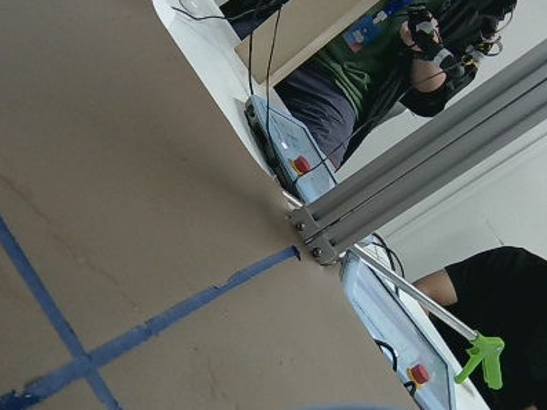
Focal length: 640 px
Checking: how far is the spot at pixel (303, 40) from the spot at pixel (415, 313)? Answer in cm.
Just about 59.3 cm.
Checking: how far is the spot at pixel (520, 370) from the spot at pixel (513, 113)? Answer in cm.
Just about 112.3 cm.
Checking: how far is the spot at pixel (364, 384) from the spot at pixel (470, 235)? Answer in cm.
Just about 203.3 cm.
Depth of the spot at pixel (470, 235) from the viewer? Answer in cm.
That's 249.9 cm.
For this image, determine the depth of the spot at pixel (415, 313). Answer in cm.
Depth: 125.9 cm.
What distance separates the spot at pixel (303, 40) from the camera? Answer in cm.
Maybe 129.8 cm.
